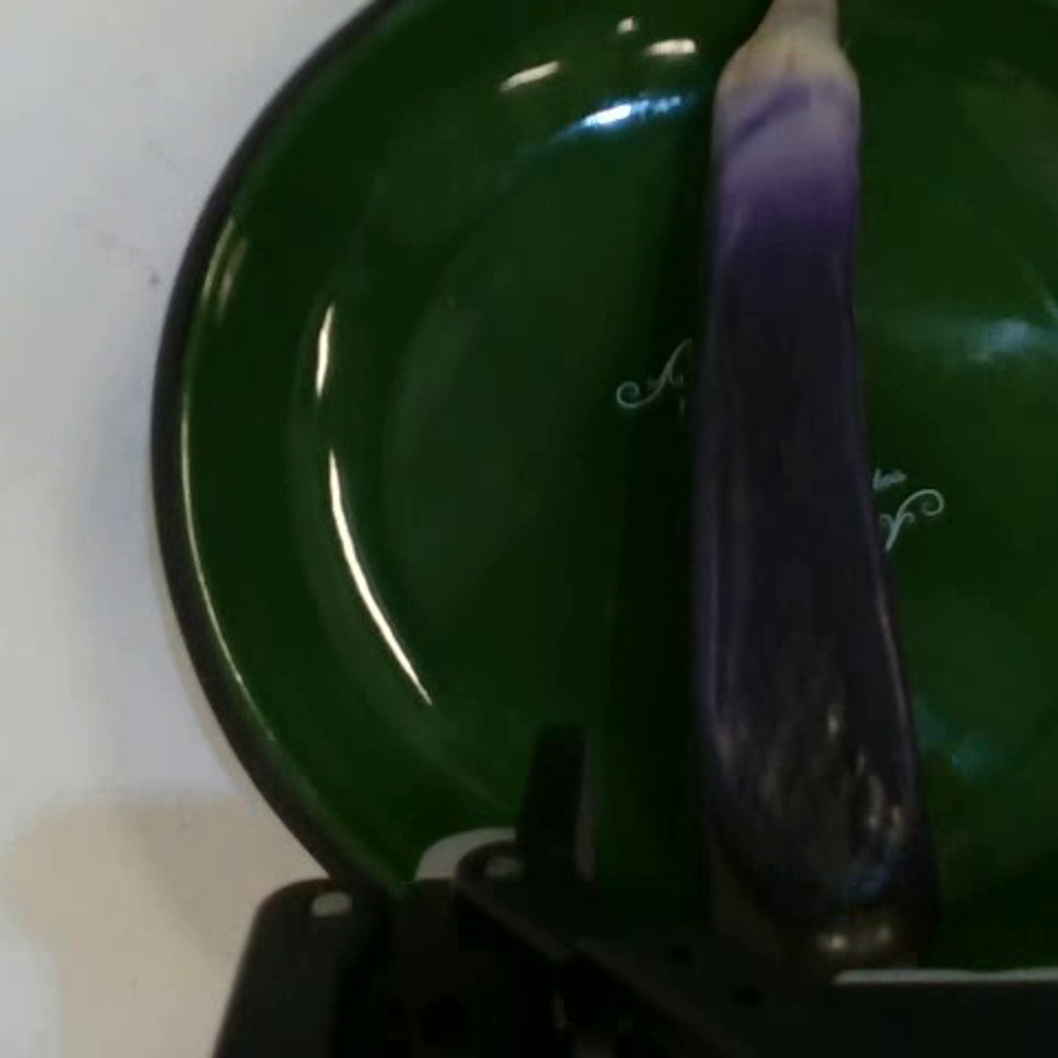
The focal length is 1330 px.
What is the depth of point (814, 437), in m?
0.233
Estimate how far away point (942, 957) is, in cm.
23.3
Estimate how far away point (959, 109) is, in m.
0.285
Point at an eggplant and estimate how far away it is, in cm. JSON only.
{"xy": [803, 662], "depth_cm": 21.8}
